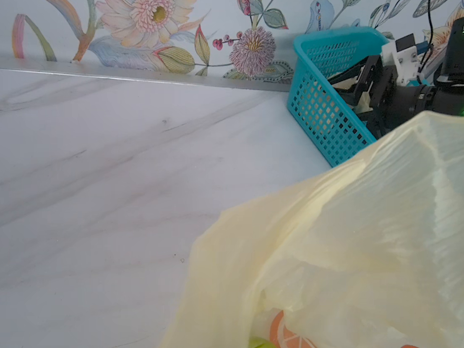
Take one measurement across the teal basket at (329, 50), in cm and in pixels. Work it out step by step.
Real size ≈ 23.2 cm
Opposite edges: (328, 161), (342, 28)
Size in the image = √((342 - 328)² + (161 - 28)²) = 134 px
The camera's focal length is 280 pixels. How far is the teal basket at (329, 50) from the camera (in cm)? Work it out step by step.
Distance from the camera = focal length · real size / size in the image = 280 · 23.2 / 134 = 48.5 cm
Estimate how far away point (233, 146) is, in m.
0.435
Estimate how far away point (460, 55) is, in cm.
32.4
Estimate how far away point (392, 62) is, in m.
0.421
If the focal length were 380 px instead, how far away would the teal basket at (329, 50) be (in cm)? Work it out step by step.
Distance from the camera = focal length · real size / size in the image = 380 · 23.2 / 134 = 65.8 cm
